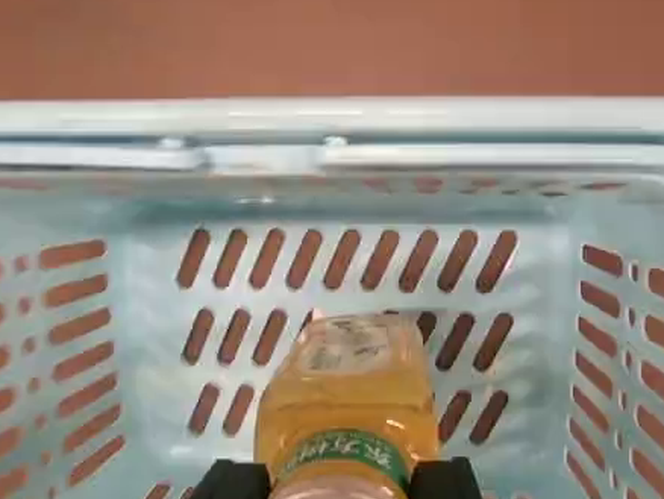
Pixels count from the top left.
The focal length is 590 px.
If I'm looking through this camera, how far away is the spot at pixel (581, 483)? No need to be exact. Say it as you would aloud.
two hundred eighty-seven millimetres

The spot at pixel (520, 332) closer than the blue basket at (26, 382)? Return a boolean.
false

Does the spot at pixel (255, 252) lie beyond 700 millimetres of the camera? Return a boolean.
false

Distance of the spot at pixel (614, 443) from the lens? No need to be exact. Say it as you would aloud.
two hundred fifty millimetres

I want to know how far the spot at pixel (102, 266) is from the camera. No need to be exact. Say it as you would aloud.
three hundred thirty-six millimetres

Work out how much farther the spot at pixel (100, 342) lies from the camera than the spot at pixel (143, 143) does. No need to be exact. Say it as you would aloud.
one hundred sixty-seven millimetres

